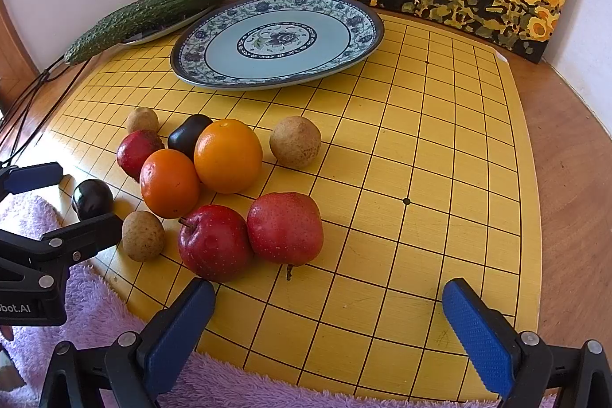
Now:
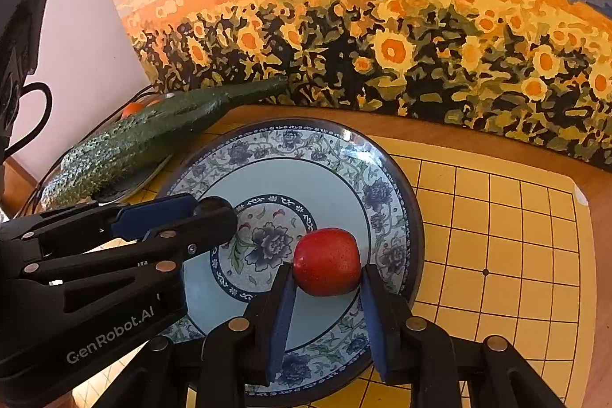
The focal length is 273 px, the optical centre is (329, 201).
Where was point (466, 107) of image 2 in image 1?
[416, 1]
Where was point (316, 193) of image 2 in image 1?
[315, 21]
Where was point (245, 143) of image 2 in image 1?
[268, 2]
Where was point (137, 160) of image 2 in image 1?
[185, 4]
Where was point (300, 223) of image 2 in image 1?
[305, 30]
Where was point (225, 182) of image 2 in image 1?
[251, 19]
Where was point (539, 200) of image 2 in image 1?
[466, 48]
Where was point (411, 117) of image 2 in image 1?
[379, 7]
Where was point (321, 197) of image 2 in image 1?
[318, 22]
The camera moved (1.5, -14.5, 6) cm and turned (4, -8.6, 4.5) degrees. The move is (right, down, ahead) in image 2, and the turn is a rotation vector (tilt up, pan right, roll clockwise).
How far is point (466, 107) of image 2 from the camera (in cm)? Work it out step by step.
In image 1: (416, 1)
Lens distortion: too large to triangulate
Estimated depth ≈ 16.7 cm
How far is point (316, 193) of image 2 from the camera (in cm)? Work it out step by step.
In image 1: (315, 21)
Lens distortion: too large to triangulate
Estimated depth ≈ 16.2 cm
